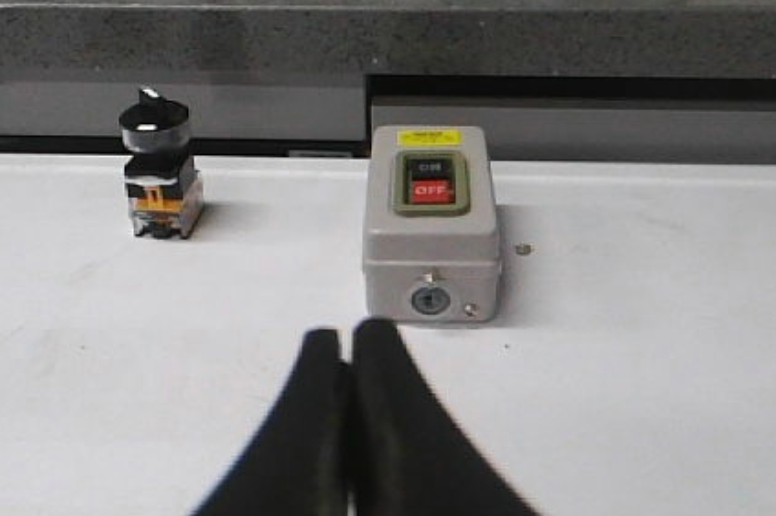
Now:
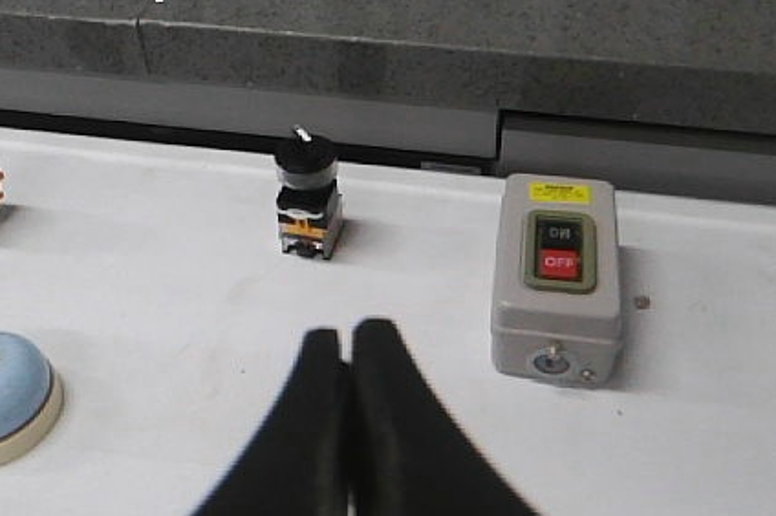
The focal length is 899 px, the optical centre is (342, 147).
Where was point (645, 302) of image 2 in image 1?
[526, 249]
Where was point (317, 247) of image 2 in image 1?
[173, 226]
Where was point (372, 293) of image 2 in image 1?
[236, 265]
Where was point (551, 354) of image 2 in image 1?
[429, 284]
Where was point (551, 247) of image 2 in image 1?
[422, 179]
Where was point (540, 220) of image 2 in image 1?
[410, 159]
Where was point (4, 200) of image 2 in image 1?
out of view
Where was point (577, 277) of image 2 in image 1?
[450, 200]
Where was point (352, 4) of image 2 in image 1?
out of view
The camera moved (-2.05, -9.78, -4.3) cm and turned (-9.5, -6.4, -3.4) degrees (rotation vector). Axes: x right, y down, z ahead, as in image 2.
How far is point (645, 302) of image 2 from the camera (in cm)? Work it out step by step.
Match in image 1: (526, 249)
Lens distortion: small
Without the rotation = (526, 249) rotated by (9.5, 6.4, 3.4) degrees = (630, 114)
Parallax in y = 114 - 302 = -188 px
Pixels from centre = 114 - 147 = -33 px
Depth = (focal length * move down - pixels from centre * move ahead) / parallax = (899 * (-9.78) - (-33) * (-4.3)) / (-188) = (-8792.22 - 141.9) / (-188) = -8934.12 / (-188) = 47.5 cm
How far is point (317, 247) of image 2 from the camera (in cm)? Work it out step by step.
Match in image 1: (173, 226)
Lens distortion: small
Without the rotation = (173, 226) rotated by (9.5, 6.4, 3.4) degrees = (276, 69)
Parallax in y = 69 - 247 = -178 px
Pixels from centre = 69 - 147 = -78 px
Depth = (focal length * move down - pixels from centre * move ahead) / parallax = (899 * (-9.78) - (-78) * (-4.3)) / (-178) = (-8792.22 - 335.4) / (-178) = -9127.62 / (-178) = 51.3 cm
